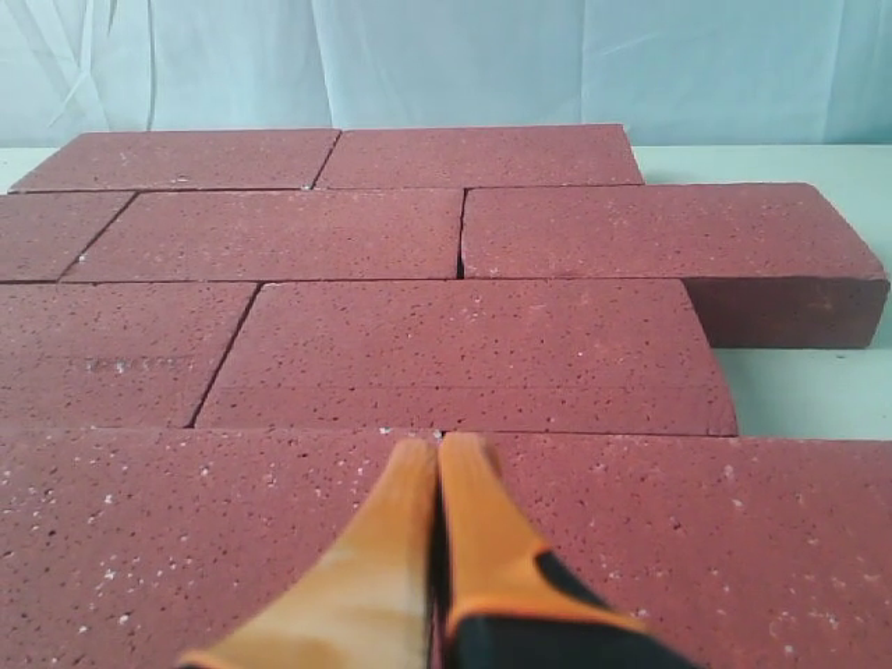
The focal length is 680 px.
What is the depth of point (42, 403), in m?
0.323
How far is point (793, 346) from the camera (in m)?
0.404
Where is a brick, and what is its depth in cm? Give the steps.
Location: (778, 275)
Edges: (464, 266), (881, 266)
Apparent size = 881 - 464 = 417 px
True size: about 23.0 cm
Distance = focal length * true size / apparent size = 680 * 23.0 / 417 = 37.5 cm
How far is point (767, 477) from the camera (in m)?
0.266
